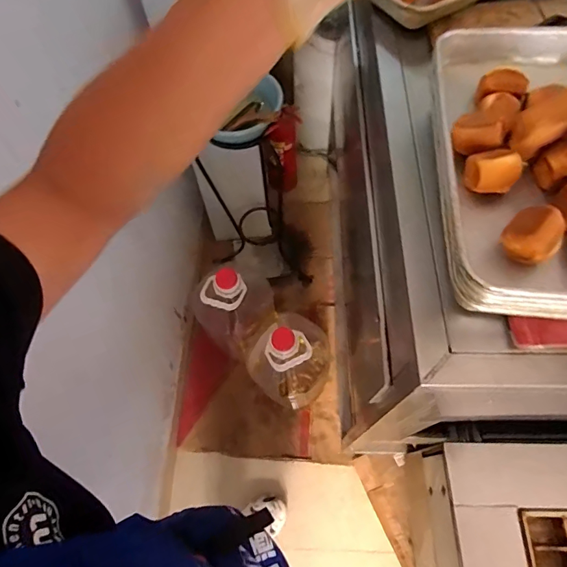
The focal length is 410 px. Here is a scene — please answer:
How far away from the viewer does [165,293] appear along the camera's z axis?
4.244 feet

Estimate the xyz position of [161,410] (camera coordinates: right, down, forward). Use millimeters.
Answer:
(-366, 380, 1230)

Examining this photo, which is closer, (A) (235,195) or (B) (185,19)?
(B) (185,19)

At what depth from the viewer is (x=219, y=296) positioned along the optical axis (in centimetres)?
114.9

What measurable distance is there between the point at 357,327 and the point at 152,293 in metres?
0.77

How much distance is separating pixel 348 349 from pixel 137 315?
79.2 centimetres

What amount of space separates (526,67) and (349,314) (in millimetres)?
1073

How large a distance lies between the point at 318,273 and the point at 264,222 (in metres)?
0.31

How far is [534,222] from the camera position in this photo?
431 mm

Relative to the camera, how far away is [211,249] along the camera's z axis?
169.5cm

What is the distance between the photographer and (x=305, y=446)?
1.38m

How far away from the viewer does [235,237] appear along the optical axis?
5.687 feet

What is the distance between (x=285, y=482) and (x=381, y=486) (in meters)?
0.32

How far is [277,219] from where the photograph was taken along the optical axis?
66.23 inches

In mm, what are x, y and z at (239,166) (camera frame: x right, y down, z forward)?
(-150, -395, 1385)

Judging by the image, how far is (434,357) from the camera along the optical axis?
0.48m

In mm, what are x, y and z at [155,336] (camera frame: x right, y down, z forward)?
(-379, 156, 1216)

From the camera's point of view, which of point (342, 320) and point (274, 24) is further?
point (342, 320)

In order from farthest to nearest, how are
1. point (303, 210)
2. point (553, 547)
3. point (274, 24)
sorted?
point (303, 210)
point (553, 547)
point (274, 24)

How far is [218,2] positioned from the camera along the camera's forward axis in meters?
0.24

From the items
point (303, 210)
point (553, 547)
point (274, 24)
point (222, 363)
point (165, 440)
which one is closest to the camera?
point (274, 24)

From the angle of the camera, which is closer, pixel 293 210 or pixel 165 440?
pixel 165 440

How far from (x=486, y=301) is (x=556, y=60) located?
0.41 m
